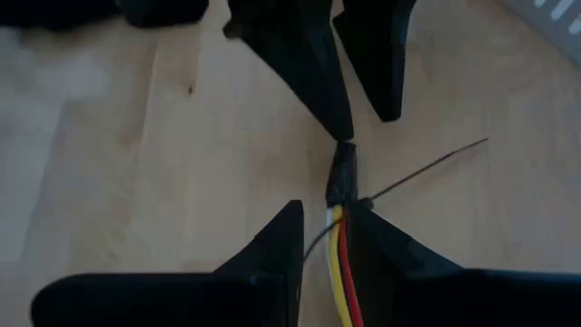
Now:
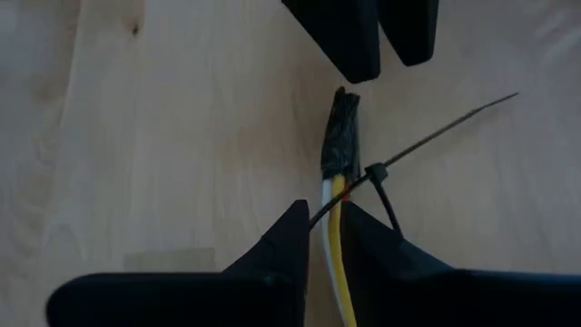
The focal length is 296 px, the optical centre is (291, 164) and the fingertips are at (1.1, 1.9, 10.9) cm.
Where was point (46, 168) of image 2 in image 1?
[126, 193]
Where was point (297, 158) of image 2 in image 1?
[309, 192]
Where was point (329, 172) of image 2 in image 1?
[331, 203]
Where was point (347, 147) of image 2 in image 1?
[344, 185]
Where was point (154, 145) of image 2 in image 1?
[205, 178]
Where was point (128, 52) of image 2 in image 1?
[185, 106]
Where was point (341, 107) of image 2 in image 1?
[340, 155]
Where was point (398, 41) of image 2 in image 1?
[375, 103]
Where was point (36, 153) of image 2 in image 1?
[120, 182]
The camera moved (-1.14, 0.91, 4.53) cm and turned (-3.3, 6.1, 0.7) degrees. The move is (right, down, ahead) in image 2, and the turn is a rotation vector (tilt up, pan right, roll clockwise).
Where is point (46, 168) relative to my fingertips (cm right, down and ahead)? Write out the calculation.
Same point in image 1: (126, 193)
Lens distortion: small
Without the rotation = (126, 193) rotated by (3.3, -6.1, -0.7) degrees = (83, 180)
Shift in x = 83 - 46 = 37 px
Pixels from centre = 83 - 291 = -208 px
Depth = (focal length × move right - pixels from centre × move ahead) / shift = (296 × (-1.14) - (-208) × 4.53) / 37 = (-337.44 - (-942.24)) / 37 = 604.8 / 37 = 16.3 cm
Right of the camera ≈ -13.7 cm
Down from the camera ≈ 0.2 cm
Offset = (right, down, depth) - fingertips = (-13.7, 0.2, 16.3) - (1.1, 1.9, 10.9) = (-14.8, -1.7, 5.4) cm
Would closing now pinch that exact spot? no
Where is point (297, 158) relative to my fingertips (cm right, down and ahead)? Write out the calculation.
Same point in image 1: (309, 192)
Lens distortion: small
Without the rotation = (309, 192) rotated by (3.3, -6.1, -0.7) degrees = (278, 175)
Shift in x = 278 - 297 = -19 px
Pixels from centre = 278 - 291 = -13 px
Depth = (focal length × move right - pixels from centre × move ahead) / shift = (296 × (-1.14) - (-13) × 4.53) / (-19) = (-337.44 - (-58.89)) / (-19) = -278.55 / (-19) = 14.7 cm
Right of the camera = (x - centre x) × depth / focal length = (297 - 291) × 14.7 / 296 = 0.3 cm
Down from the camera = (y - centre y) × depth / focal length = (158 - 164) × 14.7 / 296 = -0.3 cm
Offset = (right, down, depth) - fingertips = (0.3, -0.3, 14.7) - (1.1, 1.9, 10.9) = (-0.8, -2.2, 3.8) cm
Would closing now pinch that exact spot? no
